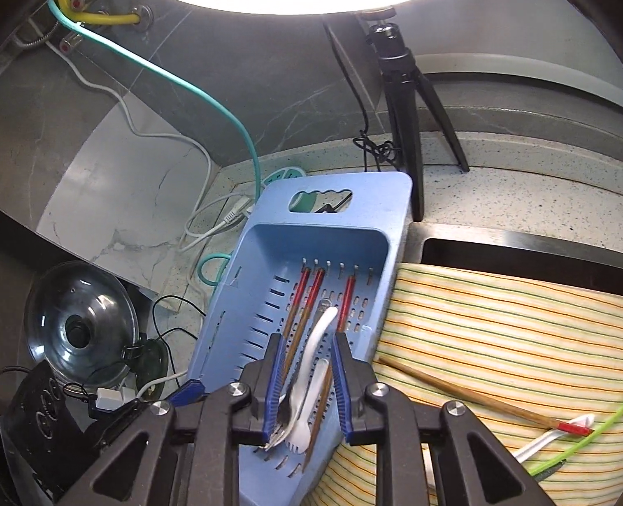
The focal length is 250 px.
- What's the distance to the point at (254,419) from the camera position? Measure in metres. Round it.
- Roughly 0.06 metres from the viewpoint.
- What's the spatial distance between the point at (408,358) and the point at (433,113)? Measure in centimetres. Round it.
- It's about 23 centimetres.
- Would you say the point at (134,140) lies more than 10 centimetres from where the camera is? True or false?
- True
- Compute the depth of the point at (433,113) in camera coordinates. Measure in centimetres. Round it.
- I'd say 20 centimetres.
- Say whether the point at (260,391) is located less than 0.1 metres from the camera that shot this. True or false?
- True
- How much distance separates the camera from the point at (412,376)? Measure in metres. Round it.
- It's 0.17 metres away.
